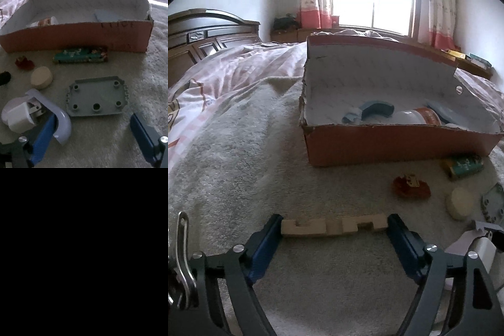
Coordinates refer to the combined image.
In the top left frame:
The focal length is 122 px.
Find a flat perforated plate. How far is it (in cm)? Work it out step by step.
Location: (97, 98)
Edge pixels: (66, 100), (128, 94)
Size in pixels = sqrt((128 - 66)**2 + (100 - 94)**2) = 62 px
Real size ~ 6.9 cm
Distance from the camera = focal length * real size / size in pixels = 122 * 6.9 / 62 = 13.6 cm
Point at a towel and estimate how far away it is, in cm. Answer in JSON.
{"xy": [167, 86], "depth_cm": 13.0}
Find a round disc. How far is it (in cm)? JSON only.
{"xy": [41, 78], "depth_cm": 14.5}
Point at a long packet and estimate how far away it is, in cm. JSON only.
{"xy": [81, 55], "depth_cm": 15.8}
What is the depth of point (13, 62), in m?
0.19
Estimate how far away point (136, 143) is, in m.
0.10
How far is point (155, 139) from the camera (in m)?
0.07
